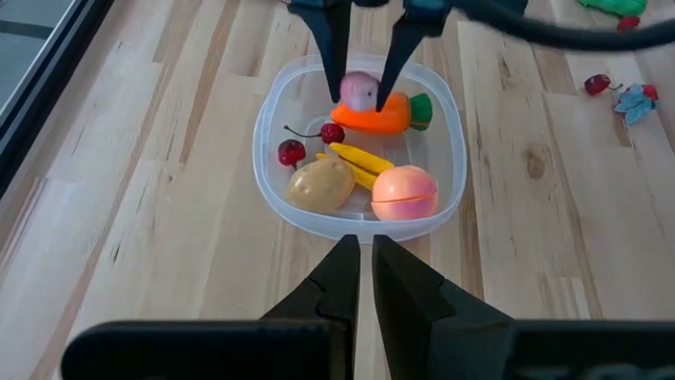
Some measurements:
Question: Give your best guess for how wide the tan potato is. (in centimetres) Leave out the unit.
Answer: 4.6

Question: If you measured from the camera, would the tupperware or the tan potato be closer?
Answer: tan potato

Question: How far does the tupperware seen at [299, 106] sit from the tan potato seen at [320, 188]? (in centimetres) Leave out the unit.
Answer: 11.8

